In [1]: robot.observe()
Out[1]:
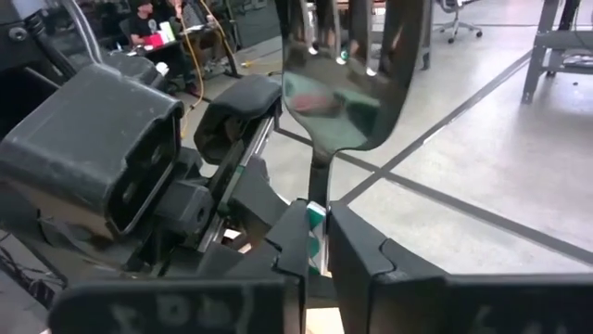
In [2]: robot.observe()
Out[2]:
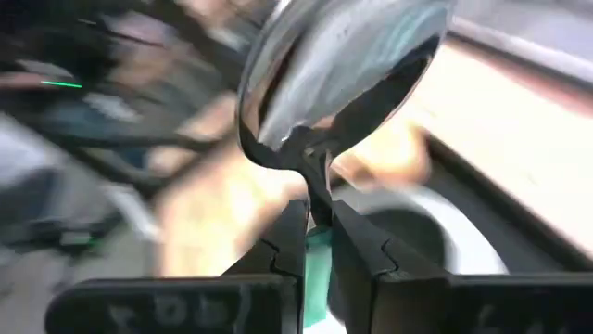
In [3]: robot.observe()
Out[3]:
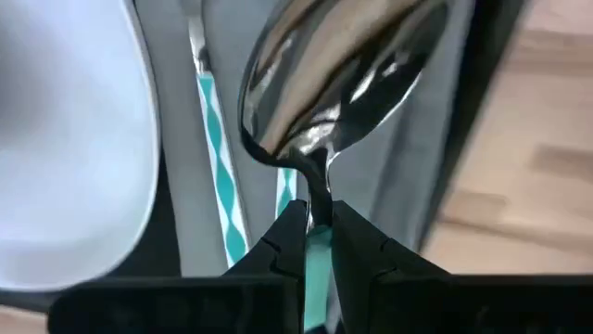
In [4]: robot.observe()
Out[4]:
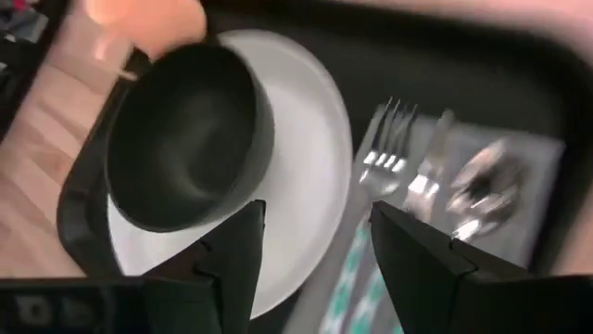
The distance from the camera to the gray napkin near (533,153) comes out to eighteen centimetres.
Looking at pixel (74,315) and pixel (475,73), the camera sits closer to pixel (74,315).
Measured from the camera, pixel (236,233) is eight centimetres away.
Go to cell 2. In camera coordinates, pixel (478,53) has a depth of fifty-nine centimetres.
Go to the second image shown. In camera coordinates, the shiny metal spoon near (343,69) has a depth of nine centimetres.
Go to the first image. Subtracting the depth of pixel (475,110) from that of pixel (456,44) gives one hundred thirty-three centimetres.
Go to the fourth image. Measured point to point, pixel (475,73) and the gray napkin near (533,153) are seven centimetres apart.
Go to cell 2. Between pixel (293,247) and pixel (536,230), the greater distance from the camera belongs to pixel (536,230).
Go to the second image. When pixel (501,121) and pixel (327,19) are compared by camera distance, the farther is pixel (501,121).
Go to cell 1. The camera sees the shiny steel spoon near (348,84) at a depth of ten centimetres.
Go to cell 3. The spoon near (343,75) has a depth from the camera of ten centimetres.
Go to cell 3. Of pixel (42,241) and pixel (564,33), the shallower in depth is pixel (564,33).
